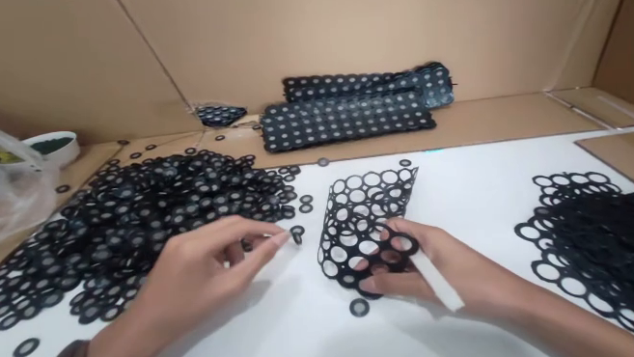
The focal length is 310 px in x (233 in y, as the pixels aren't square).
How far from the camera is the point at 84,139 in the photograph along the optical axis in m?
0.661

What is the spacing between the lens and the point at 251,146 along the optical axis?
582mm

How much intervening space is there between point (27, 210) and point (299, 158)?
391 mm

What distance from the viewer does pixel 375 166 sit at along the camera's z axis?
0.480 metres

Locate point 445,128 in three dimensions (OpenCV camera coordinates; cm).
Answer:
(23.1, -11.8, 51.9)

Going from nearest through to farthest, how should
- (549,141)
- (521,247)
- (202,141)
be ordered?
(521,247) → (549,141) → (202,141)

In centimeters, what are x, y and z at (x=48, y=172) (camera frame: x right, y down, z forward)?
(-41.5, -1.9, 52.5)

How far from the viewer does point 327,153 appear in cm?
51.9

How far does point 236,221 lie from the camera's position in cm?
31.4

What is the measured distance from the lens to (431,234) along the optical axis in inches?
11.56

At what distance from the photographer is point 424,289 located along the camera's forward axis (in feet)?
0.886

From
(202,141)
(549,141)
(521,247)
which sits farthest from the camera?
(202,141)

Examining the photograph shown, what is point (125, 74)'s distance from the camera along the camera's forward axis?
1.717 feet

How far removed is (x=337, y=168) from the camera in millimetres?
491

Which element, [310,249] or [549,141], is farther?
[549,141]

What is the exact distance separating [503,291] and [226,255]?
25.4 centimetres

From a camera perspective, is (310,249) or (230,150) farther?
(230,150)

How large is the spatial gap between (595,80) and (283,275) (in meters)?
0.745

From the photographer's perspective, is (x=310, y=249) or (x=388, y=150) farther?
(x=388, y=150)

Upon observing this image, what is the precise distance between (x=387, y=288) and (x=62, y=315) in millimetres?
347

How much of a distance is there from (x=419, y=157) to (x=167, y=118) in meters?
0.495

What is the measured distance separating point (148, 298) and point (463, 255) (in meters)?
0.261

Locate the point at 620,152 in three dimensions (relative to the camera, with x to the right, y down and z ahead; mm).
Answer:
(454, -51, 416)
